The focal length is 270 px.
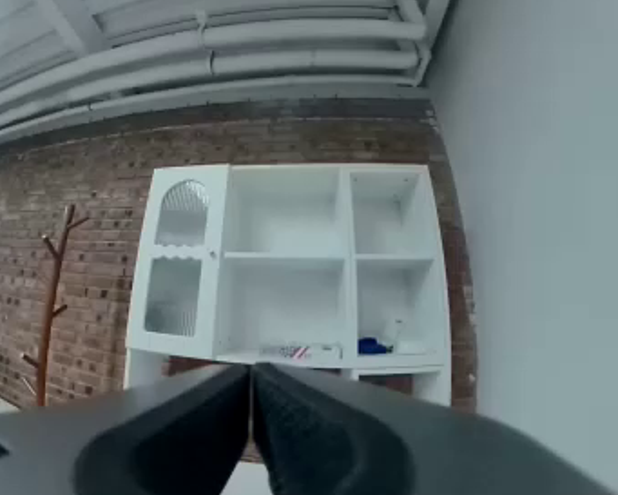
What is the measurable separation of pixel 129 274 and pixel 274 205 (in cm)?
74.4

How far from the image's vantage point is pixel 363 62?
112.6 centimetres

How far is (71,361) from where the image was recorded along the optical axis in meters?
0.95

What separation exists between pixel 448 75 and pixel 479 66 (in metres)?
0.27

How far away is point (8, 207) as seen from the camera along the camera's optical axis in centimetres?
113.2

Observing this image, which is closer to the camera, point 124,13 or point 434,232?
point 434,232

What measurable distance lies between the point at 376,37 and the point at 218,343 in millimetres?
1338

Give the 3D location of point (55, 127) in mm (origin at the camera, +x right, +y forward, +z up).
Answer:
(-1767, 1314, 851)

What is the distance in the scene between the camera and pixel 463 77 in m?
1.11

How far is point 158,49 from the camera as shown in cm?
94.0

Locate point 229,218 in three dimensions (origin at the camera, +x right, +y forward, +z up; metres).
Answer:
(-0.271, 0.906, 0.099)

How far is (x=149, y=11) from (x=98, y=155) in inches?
35.55

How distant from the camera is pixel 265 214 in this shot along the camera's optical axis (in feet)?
3.66

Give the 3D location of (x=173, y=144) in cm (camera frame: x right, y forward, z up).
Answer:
(-71.6, 128.4, 55.9)

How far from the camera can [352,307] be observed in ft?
2.65

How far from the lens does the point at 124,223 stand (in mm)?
1149

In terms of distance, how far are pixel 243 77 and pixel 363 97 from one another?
664mm

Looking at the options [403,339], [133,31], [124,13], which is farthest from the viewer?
[133,31]

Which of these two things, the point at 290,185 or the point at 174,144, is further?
the point at 174,144

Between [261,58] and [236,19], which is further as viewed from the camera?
[236,19]

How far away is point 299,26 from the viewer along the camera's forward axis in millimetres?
949

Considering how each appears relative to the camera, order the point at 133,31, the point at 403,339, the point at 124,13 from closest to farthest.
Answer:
the point at 403,339
the point at 124,13
the point at 133,31

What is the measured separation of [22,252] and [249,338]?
145.7 centimetres
